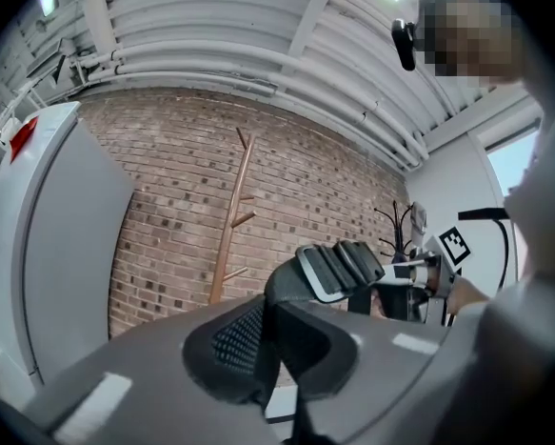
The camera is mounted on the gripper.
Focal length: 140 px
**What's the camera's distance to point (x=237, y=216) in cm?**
78.7 cm

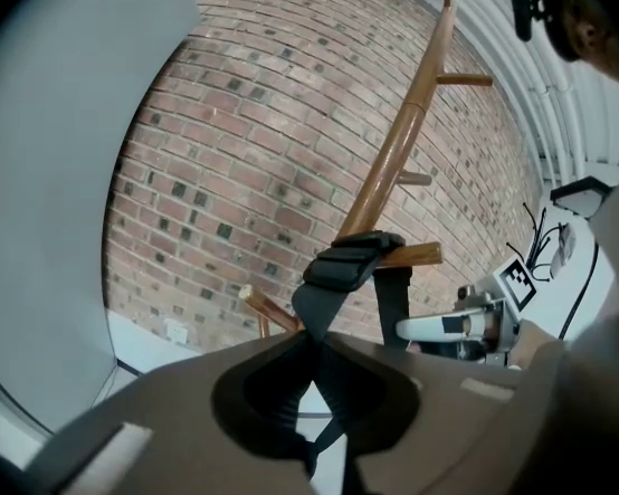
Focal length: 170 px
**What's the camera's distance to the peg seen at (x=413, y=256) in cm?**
12.8 cm

